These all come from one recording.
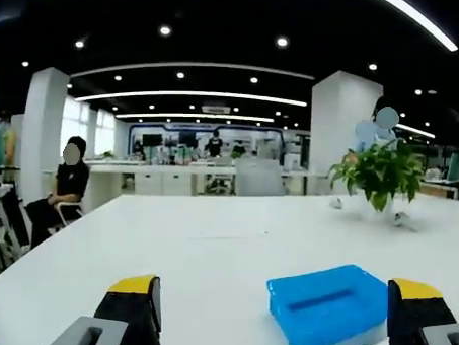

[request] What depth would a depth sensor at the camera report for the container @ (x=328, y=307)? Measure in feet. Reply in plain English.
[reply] That's 0.9 ft.
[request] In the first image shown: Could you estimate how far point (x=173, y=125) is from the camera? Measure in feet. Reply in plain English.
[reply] I'd estimate 19.1 ft.
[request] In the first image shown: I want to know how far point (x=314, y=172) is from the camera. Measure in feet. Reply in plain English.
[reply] Maybe 10.8 ft.
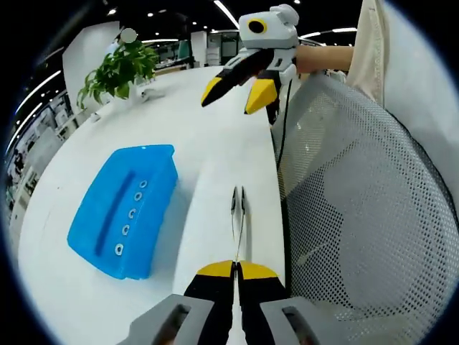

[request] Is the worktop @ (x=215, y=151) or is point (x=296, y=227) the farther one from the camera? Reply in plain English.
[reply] The worktop @ (x=215, y=151).
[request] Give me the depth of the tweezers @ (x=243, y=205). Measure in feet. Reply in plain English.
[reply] 0.6 ft.
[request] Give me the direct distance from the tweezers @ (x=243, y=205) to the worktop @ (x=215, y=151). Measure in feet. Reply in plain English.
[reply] roughly 0.4 ft
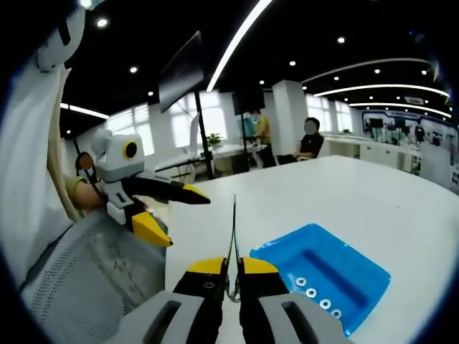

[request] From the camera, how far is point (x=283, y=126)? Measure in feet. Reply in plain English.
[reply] Estimated at 12.9 ft.
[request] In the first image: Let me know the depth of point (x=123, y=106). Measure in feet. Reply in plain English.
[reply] Approximately 19.3 ft.
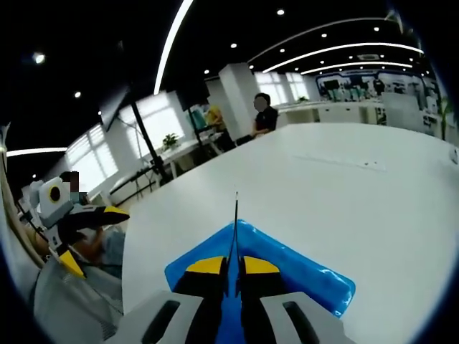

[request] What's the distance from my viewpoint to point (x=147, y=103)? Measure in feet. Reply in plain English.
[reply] 10.9 ft or so.
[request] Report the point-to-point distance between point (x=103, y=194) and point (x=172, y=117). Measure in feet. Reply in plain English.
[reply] It comes to 9.7 ft.
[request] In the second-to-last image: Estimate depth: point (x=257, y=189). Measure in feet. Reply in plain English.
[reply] I'd estimate 1.8 ft.
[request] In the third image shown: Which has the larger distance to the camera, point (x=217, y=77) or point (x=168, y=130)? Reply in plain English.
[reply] Looks like point (x=168, y=130).
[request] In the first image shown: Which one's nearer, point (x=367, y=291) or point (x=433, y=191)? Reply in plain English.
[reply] Point (x=367, y=291), it seems.
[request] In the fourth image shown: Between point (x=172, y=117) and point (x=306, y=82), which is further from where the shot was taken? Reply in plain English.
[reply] Looks like point (x=306, y=82).
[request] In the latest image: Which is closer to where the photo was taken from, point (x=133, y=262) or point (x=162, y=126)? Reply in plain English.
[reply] The closer one is point (x=133, y=262).
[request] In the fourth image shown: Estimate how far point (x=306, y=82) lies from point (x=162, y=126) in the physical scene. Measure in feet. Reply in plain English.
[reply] That's roughly 21.1 ft.
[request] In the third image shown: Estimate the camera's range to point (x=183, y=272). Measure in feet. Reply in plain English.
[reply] Approximately 0.7 ft.
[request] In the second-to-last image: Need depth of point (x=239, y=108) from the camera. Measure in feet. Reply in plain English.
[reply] 5.8 ft or so.
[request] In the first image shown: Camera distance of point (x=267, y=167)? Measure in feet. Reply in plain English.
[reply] The camera is 6.7 ft from point (x=267, y=167).
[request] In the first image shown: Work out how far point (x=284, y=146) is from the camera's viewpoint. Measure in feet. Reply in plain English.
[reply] Approximately 16.8 ft.
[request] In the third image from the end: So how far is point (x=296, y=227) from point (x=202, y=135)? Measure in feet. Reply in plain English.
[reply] My estimate is 0.8 ft.
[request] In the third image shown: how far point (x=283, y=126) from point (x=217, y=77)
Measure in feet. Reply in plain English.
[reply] 7.4 ft
